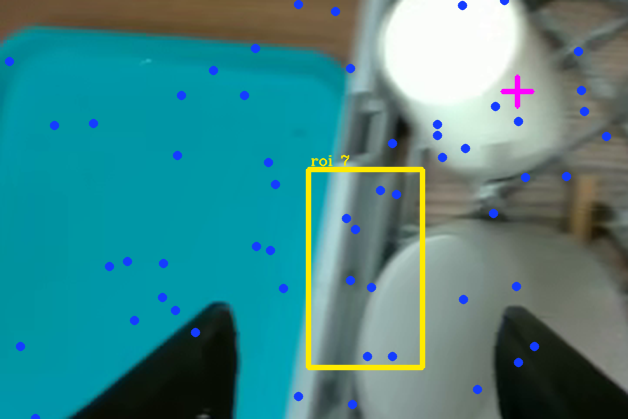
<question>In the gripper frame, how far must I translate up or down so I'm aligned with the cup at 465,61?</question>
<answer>Up: 5 millimetres.</answer>
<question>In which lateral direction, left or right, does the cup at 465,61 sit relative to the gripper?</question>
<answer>Right.</answer>
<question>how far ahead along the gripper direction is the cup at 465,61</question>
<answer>Around 135 millimetres.</answer>
